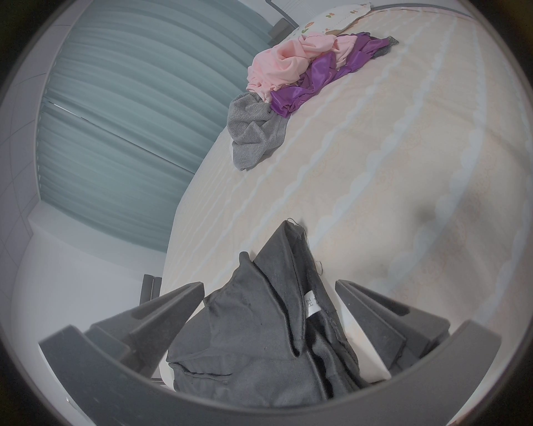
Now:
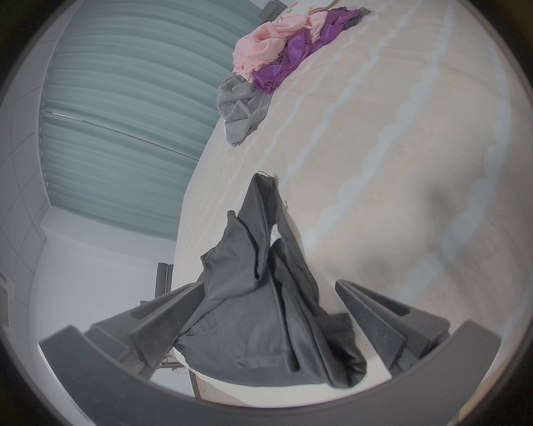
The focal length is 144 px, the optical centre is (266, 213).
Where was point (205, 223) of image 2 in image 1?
[204, 252]
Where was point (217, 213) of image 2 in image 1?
[219, 245]
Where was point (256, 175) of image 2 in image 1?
[285, 222]
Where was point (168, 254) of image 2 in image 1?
[157, 267]
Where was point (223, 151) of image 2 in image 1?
[226, 172]
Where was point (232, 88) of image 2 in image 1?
[245, 106]
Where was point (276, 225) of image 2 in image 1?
[312, 293]
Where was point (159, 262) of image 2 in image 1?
[145, 274]
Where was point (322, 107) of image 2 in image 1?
[361, 151]
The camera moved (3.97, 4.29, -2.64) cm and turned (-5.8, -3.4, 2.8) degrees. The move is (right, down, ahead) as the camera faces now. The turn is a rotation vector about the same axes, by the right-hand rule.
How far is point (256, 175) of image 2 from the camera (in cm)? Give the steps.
Match in image 1: (285, 222)
Lens distortion: small
With the camera's turn undone = (285, 222) rotated by (5.8, 3.4, -2.8) degrees = (294, 206)
Parallax in x = 294 − 256 = 38 px
Pixels from centre = 294 − 266 = 28 px
Depth = (focal length × move right − pixels from centre × move ahead) ÷ parallax = (144 × 3.97 − 28 × (-2.64)) ÷ 38 = (571.68 − (-73.92)) ÷ 38 = 645.6 ÷ 38 = 17.0 cm
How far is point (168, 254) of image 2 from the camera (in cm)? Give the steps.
Match in image 1: (157, 267)
Lens distortion: too large to triangulate
Depth by eye ≈ 212.2 cm
